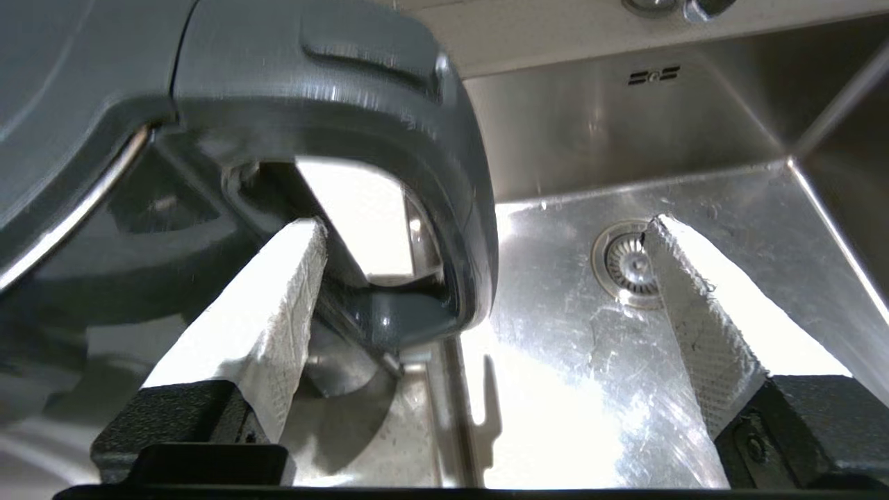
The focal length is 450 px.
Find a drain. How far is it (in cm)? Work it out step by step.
Pixel: (621, 264)
Opposite edges: (615, 225), (631, 306)
Apparent size = √((631 − 615)² + (306 − 225)²) = 83 px
Physical size ≈ 10.3 cm
Distance = focal length × physical size ÷ apparent size = 450 × 10.3 ÷ 83 = 55.8 cm
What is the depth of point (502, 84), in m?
0.403
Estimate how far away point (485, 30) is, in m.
0.403
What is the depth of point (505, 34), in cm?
40.2
